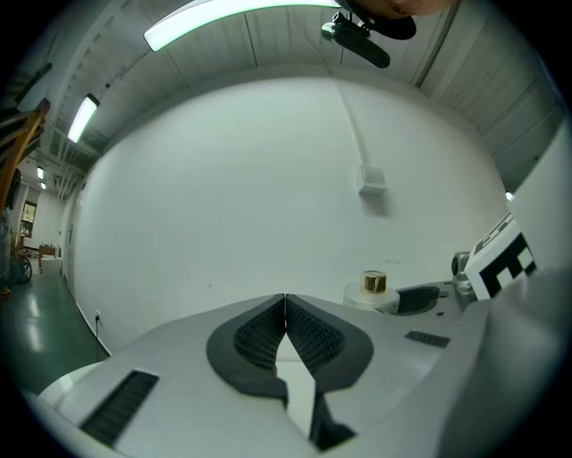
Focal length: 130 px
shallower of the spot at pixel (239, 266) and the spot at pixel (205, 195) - the spot at pixel (239, 266)
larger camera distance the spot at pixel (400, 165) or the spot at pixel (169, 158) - the spot at pixel (169, 158)
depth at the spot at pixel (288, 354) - 0.317m
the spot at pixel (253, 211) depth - 0.421m
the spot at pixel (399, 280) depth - 0.348m
